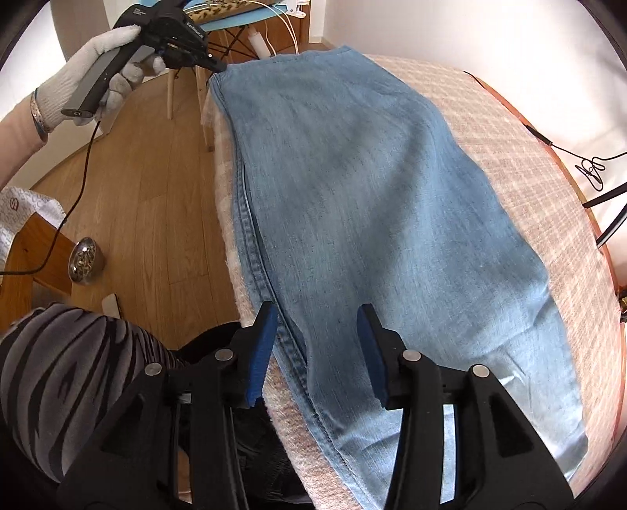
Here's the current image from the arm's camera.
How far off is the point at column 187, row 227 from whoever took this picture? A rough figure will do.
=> 61 cm
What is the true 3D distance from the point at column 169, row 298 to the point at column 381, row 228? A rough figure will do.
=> 56 cm
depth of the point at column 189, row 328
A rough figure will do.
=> 49 cm
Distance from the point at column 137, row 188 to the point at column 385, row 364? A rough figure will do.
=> 90 cm
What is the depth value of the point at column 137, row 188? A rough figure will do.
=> 67 cm
